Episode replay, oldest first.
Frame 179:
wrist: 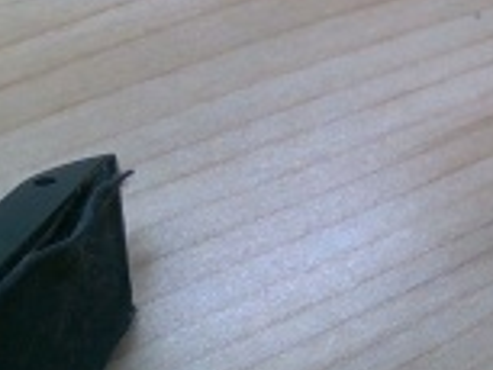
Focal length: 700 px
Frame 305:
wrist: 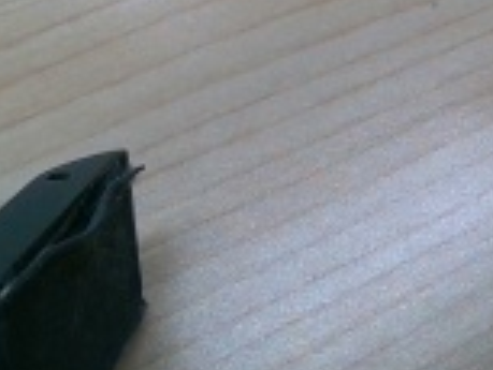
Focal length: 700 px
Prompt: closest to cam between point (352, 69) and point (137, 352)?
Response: Point (137, 352)

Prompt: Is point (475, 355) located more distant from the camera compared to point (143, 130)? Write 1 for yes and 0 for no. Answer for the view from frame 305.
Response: 0

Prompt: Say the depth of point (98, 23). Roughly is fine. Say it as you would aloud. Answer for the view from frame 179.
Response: One hundred twenty-nine millimetres

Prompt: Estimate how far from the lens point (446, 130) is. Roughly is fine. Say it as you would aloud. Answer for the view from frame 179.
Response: One hundred twenty-one millimetres

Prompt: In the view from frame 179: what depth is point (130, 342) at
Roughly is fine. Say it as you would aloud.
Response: One hundred four millimetres

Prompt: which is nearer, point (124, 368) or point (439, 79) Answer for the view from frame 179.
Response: Point (124, 368)

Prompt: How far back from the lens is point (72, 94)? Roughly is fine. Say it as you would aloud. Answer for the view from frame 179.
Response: One hundred twenty-two millimetres

